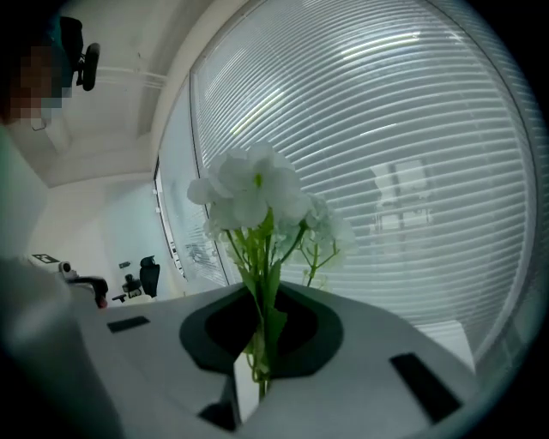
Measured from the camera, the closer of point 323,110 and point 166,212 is point 323,110.
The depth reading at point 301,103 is 0.24 metres.
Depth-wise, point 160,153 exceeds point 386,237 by 0.96 metres.
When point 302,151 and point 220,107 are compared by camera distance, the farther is point 220,107.
